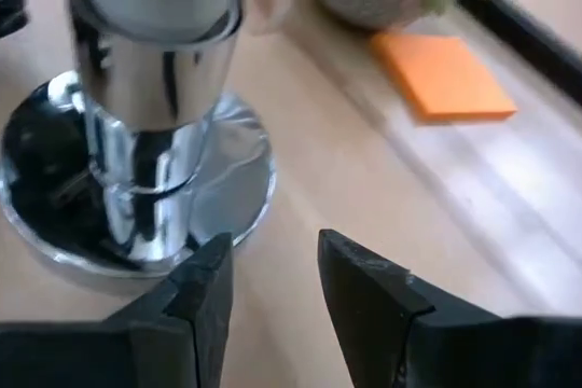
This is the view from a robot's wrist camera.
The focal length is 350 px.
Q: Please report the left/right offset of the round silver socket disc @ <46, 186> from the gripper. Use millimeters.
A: 73 mm to the left.
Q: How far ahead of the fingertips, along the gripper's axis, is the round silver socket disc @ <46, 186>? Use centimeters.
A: About 0.8 cm.
